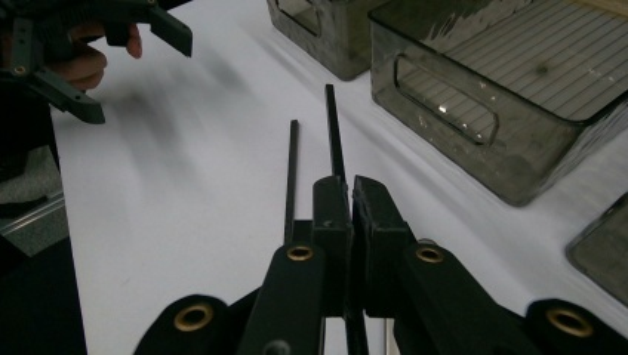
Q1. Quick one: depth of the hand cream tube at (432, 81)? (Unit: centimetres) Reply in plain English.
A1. I can't see the hand cream tube here.

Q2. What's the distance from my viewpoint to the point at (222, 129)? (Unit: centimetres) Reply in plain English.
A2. I'd estimate 29.4 cm.

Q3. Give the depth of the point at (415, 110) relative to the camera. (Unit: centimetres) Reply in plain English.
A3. Roughly 23.7 cm from the viewpoint.

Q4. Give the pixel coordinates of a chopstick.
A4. (294, 170)

